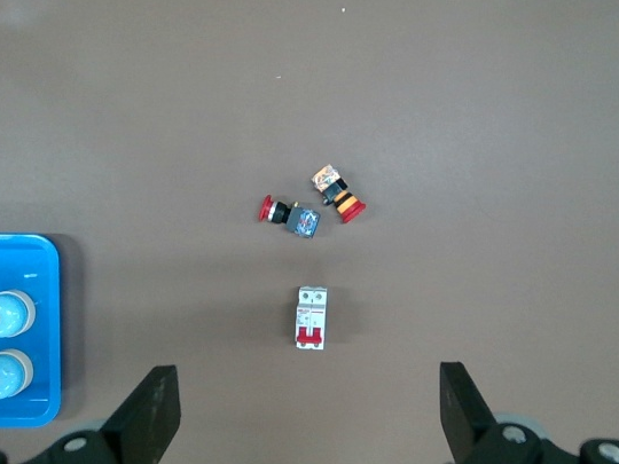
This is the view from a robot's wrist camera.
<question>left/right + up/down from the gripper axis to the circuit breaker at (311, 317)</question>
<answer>2.0 cm to the left and 12.0 cm down</answer>
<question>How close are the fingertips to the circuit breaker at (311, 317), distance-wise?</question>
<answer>39.9 cm</answer>
